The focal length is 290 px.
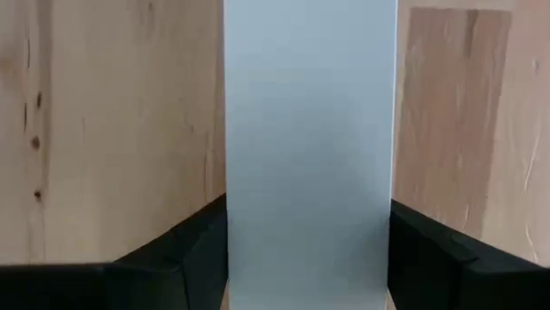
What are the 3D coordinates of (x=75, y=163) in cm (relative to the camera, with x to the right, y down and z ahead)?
(-10.0, 0.4, 14.5)

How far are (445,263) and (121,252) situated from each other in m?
0.147

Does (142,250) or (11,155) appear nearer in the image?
(142,250)

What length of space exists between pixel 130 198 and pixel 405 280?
12.8cm

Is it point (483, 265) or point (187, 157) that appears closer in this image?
point (483, 265)

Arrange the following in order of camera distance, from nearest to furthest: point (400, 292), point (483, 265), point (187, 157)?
point (483, 265) < point (400, 292) < point (187, 157)

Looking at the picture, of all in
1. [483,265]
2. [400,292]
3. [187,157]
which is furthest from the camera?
[187,157]

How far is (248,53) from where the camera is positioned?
82 millimetres

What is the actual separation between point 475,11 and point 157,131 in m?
0.156

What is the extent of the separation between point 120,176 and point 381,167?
12.4cm

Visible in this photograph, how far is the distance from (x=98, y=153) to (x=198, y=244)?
10.7 cm

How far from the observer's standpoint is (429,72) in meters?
0.130

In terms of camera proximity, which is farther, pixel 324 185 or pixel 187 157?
pixel 187 157

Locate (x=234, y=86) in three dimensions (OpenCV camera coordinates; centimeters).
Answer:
(-1.2, -2.0, 8.3)

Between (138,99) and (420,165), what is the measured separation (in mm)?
138

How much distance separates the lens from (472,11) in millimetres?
127

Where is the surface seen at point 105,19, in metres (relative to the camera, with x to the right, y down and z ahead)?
(-0.081, -0.064, 0.137)

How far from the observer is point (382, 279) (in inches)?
3.38

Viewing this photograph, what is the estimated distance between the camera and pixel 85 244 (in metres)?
0.148

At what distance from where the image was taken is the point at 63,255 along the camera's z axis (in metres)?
0.149

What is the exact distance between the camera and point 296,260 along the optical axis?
3.41 inches

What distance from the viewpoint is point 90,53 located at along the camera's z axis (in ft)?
0.456

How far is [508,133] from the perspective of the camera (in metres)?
0.130
